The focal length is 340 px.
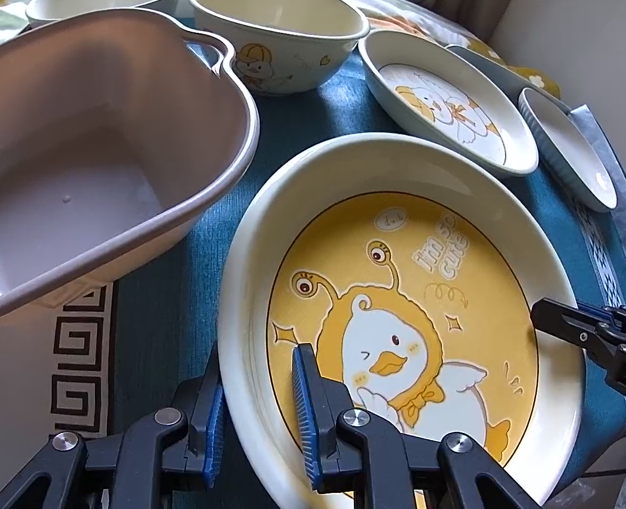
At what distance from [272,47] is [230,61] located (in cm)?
5.2

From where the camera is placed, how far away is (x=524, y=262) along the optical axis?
0.550ft

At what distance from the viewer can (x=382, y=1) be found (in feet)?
2.490

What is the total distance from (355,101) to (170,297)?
0.174 m

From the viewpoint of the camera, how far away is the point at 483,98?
26.5 cm

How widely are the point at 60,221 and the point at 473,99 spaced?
0.328m

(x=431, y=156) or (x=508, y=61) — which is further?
(x=508, y=61)

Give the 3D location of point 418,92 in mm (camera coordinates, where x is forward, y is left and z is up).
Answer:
(241, -87, 127)

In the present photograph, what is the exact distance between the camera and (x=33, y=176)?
118mm

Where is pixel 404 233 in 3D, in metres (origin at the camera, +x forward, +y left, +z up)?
(0.161, -0.044, 0.010)

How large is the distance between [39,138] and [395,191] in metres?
0.182

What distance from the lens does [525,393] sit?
0.455 feet

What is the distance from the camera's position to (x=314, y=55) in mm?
154

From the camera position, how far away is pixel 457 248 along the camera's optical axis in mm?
166

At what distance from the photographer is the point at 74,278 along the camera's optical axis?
0.193 feet

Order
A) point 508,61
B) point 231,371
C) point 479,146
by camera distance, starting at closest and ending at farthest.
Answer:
1. point 231,371
2. point 479,146
3. point 508,61

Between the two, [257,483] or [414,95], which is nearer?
[257,483]
